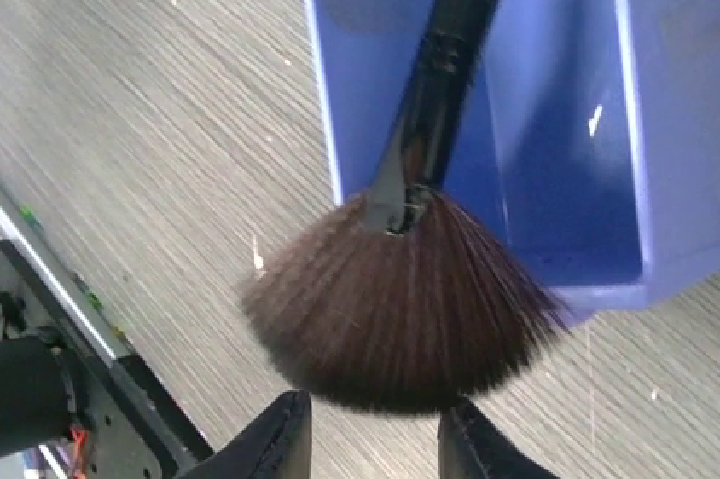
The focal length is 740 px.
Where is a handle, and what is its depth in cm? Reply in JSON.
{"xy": [446, 57], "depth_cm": 15.7}
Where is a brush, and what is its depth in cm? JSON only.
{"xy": [401, 316], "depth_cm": 14.6}
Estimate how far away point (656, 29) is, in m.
0.132
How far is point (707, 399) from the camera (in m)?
0.197
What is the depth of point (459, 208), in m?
0.154
